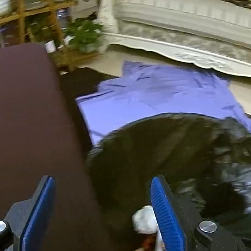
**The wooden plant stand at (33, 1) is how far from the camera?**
The camera is 127 cm from the wooden plant stand at (33, 1).

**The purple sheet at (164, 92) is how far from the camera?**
The camera is 134 cm from the purple sheet at (164, 92).

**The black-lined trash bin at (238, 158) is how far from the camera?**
The camera is 31 cm from the black-lined trash bin at (238, 158).

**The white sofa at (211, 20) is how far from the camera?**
The camera is 126 cm from the white sofa at (211, 20).

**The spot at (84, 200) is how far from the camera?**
The camera is 15 cm from the spot at (84, 200).

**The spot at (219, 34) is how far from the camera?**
The camera is 129 cm from the spot at (219, 34).

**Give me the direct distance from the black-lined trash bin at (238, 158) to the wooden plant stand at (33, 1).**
Roughly 146 cm in a straight line.

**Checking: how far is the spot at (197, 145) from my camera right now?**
It's roughly 34 cm from the lens.

